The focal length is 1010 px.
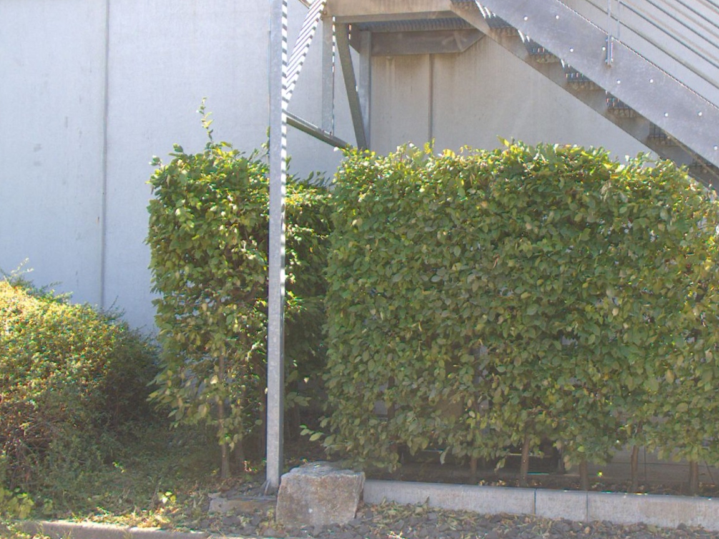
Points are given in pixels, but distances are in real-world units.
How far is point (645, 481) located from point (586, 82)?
8.07 ft

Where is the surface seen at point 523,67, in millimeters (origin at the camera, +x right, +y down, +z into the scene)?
(1293, -1523, 7901)

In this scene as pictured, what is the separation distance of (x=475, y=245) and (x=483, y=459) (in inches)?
48.6

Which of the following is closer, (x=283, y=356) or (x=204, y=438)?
(x=283, y=356)

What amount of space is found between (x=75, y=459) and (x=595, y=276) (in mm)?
3447

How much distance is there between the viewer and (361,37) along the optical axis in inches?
315

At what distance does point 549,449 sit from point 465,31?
3319mm

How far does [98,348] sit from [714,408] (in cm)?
399

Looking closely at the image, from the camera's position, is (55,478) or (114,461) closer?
(55,478)

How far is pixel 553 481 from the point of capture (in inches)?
239

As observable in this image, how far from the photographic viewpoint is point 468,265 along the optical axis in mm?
5621

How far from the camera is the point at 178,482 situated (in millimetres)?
6157

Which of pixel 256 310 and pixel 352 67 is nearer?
pixel 256 310

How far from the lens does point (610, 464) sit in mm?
6570

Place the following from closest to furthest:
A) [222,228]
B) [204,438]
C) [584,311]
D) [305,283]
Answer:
[584,311] → [222,228] → [305,283] → [204,438]

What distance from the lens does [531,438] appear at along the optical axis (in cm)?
571

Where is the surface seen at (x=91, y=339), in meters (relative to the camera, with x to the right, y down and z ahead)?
(-1.75, 0.44, 6.72)

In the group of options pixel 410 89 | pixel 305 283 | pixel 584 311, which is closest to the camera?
pixel 584 311

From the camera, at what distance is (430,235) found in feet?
18.7

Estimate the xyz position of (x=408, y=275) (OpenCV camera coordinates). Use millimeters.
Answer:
(279, 30, 5729)

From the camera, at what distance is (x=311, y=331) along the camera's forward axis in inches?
274

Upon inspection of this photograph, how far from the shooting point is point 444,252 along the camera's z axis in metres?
5.67

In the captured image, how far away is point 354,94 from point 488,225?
265 centimetres
